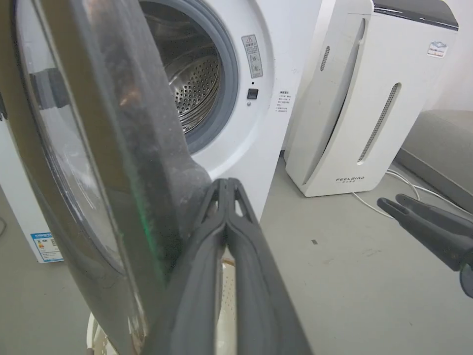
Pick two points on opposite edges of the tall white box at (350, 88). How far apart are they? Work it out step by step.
Real size: about 40.9 cm
Endpoints: (312, 74), (418, 115)
Apparent size = sqrt((418 - 312)^2 + (115 - 74)^2) = 114 px
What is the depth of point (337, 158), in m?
0.876
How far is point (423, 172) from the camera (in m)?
1.233
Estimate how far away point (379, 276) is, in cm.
74.5
